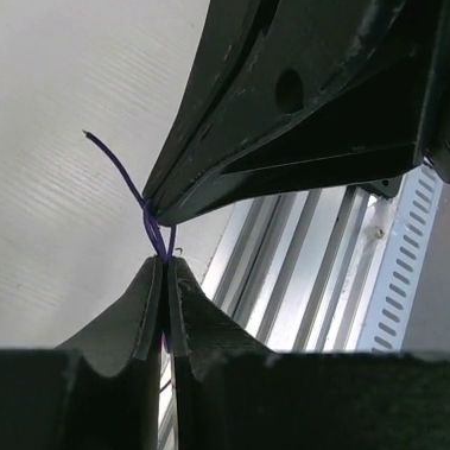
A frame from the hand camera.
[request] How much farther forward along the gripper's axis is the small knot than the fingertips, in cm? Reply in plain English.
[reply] Along where the gripper points, the separation between its tips and the small knot is 1.4 centimeters.
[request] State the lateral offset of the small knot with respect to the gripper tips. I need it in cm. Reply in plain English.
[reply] I need to move sideways to line up with the small knot, and the move is 0.4 centimeters left.
